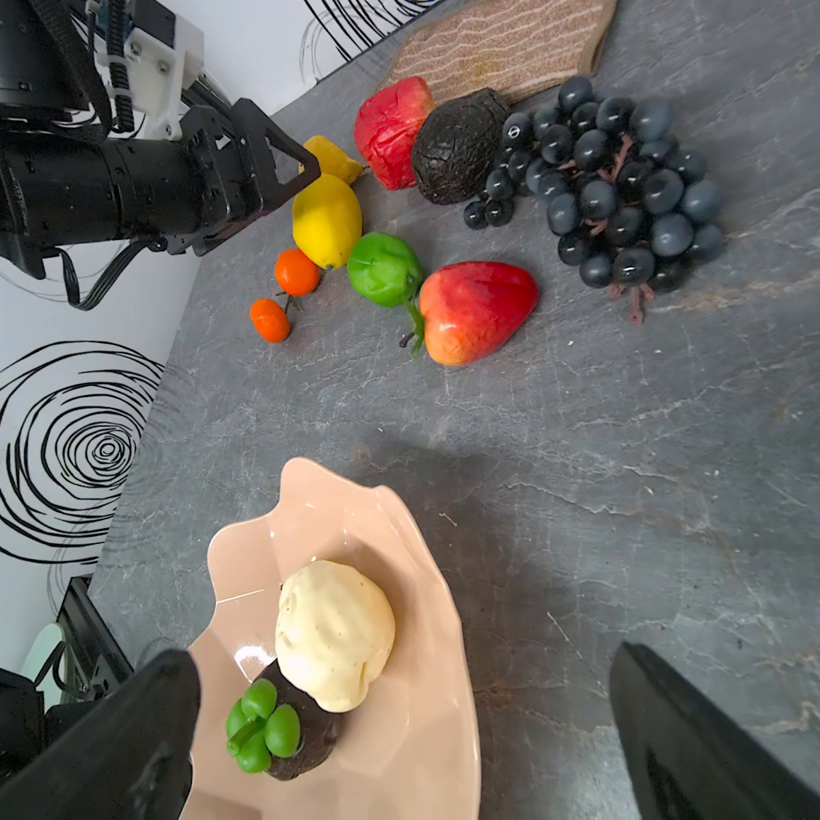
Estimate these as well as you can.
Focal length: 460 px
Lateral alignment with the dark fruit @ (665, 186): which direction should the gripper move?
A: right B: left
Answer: A
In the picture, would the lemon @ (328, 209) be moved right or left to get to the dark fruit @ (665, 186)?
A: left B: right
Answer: B
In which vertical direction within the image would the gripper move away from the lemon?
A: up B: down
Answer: B
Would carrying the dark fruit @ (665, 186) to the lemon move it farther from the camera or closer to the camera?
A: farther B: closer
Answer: A
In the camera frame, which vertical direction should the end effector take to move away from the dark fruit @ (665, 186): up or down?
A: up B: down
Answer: B
